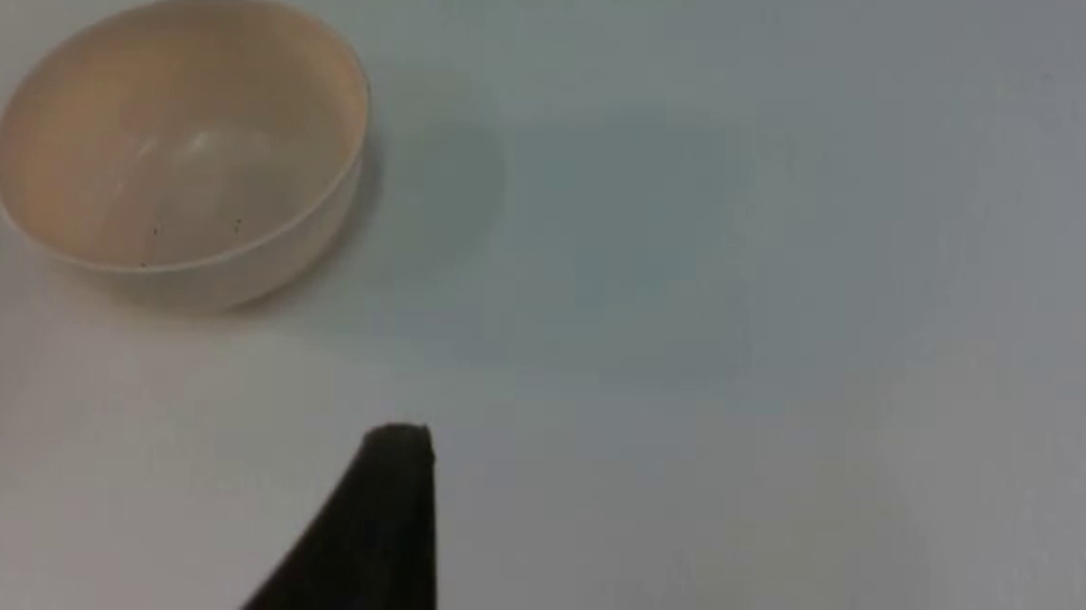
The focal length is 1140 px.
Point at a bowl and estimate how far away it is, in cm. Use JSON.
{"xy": [181, 147], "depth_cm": 50.5}
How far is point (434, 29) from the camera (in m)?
0.571
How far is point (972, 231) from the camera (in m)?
0.473
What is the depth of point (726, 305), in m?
0.455
